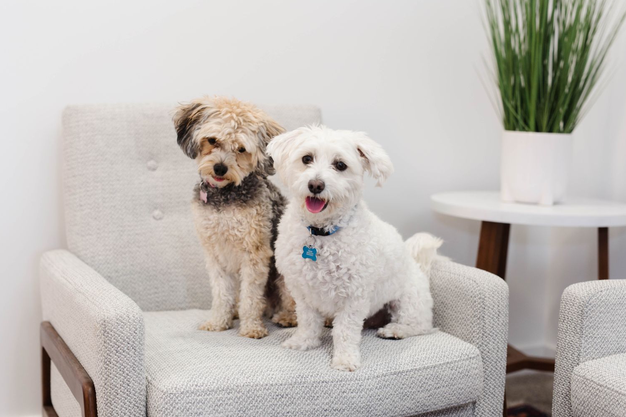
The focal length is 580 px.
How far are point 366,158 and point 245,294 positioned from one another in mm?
488

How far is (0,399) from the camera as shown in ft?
6.32

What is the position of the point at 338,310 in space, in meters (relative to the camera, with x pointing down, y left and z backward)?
(0.25, -0.06, -1.43)

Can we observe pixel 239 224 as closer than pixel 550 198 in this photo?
Yes

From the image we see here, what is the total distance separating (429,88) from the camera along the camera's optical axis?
2.37 metres

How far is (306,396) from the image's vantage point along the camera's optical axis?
1273 mm

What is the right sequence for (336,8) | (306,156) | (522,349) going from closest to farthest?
1. (306,156)
2. (336,8)
3. (522,349)

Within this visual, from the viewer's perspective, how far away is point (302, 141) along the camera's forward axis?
134 cm

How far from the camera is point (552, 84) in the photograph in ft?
6.50

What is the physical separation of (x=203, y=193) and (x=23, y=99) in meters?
0.75

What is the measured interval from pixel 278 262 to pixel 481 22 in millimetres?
1512

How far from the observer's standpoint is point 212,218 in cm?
152

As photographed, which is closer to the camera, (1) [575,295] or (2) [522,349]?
(1) [575,295]

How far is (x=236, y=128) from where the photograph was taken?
144 centimetres

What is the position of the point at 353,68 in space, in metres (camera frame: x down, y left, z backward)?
(-0.54, -0.16, -2.23)

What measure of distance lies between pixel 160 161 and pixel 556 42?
1404 mm

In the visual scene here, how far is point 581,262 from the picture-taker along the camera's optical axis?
8.37ft

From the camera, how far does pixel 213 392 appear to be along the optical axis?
122cm

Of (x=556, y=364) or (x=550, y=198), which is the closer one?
(x=556, y=364)

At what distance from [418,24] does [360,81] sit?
34 centimetres

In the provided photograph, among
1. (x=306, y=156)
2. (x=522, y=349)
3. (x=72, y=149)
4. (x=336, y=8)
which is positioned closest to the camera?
(x=306, y=156)

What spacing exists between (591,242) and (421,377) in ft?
4.95

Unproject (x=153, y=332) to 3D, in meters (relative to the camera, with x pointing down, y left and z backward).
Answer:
(0.33, 0.43, -1.57)
